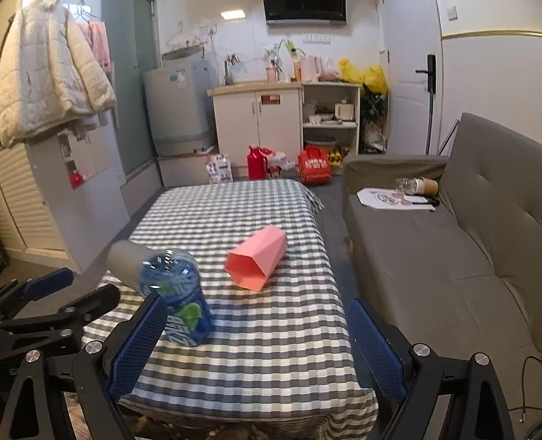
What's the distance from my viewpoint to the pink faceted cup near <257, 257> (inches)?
12.6

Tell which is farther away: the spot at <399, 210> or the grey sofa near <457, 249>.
spot at <399, 210>

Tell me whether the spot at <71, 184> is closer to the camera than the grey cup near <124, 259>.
No

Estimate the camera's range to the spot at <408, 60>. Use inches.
51.5

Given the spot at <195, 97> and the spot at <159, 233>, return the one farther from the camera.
spot at <195, 97>

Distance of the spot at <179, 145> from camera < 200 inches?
Yes

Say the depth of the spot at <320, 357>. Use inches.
9.6

